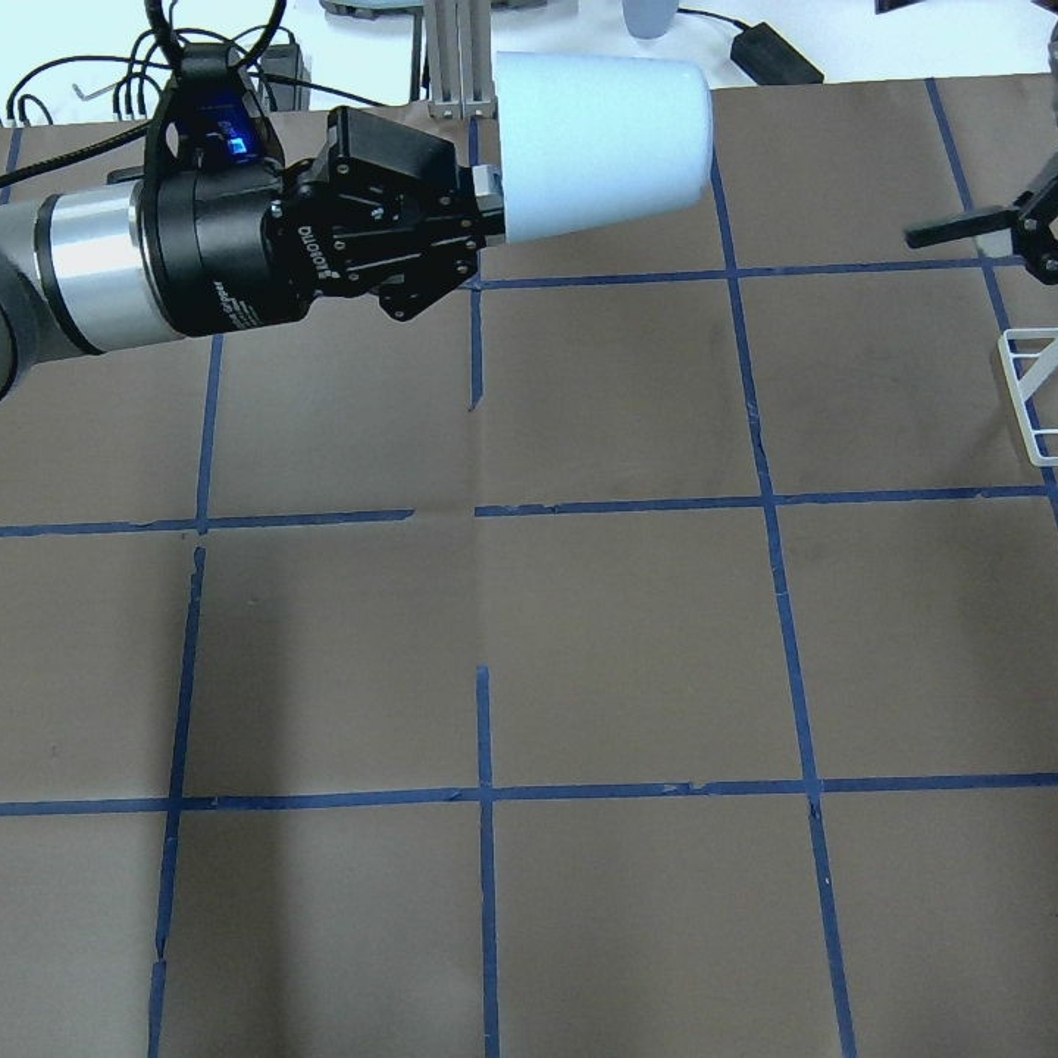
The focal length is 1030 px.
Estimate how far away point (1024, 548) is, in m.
0.84
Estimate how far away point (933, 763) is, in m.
0.78
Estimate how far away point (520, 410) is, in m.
0.92
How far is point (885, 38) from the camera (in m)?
1.19
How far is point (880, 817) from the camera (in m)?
0.76
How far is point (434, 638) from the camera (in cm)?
83.9
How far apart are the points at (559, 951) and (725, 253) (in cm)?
64.6
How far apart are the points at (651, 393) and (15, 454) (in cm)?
58.1
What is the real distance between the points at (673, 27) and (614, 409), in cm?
58.1
